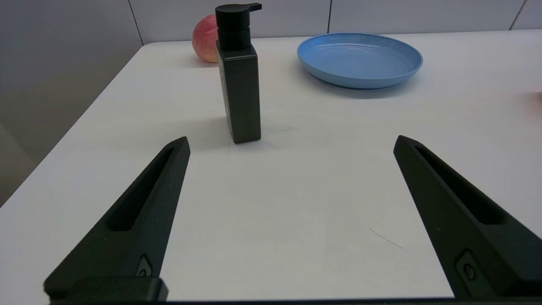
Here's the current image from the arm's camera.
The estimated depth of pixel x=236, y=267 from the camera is 8.1 in.
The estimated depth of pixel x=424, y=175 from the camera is 3.9 in.
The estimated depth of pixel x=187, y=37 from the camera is 23.0 in.
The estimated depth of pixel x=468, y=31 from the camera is 23.7 in.
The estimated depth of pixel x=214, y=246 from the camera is 8.6 in.
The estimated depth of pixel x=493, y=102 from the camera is 14.8 in.
